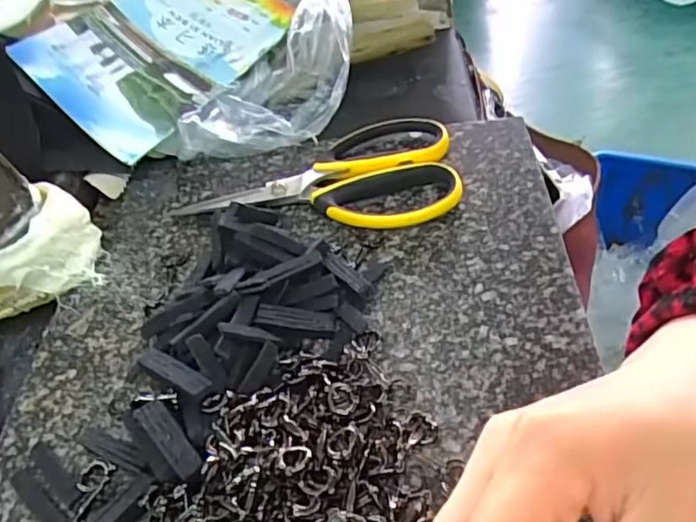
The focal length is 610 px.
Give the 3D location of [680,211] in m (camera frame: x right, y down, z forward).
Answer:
(0.455, -0.068, 0.827)

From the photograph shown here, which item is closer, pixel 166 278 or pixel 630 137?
pixel 166 278

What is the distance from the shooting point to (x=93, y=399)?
0.370 metres

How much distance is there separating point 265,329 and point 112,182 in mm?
220

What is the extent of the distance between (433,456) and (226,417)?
0.357 feet

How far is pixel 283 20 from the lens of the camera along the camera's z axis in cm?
54.6

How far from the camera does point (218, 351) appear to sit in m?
0.342

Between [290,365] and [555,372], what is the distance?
5.81 inches

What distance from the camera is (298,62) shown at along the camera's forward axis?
52.1 centimetres

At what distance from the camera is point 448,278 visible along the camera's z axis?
0.381 metres

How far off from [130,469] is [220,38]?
0.372 m

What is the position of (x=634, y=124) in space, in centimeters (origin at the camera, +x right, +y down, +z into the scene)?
(74.6, -35.5, 157.9)

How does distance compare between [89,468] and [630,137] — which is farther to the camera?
[630,137]

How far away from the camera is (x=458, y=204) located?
42.0cm

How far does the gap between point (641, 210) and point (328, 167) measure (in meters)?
0.604

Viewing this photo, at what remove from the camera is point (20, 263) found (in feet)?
1.350

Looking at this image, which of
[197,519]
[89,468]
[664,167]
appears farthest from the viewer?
[664,167]

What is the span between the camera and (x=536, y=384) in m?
0.326

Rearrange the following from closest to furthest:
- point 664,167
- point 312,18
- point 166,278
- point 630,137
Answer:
1. point 166,278
2. point 312,18
3. point 664,167
4. point 630,137

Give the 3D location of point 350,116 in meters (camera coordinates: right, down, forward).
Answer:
(0.002, -0.126, 0.531)

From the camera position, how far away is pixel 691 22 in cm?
168.3

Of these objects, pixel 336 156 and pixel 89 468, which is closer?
pixel 89 468

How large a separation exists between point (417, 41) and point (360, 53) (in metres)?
0.052
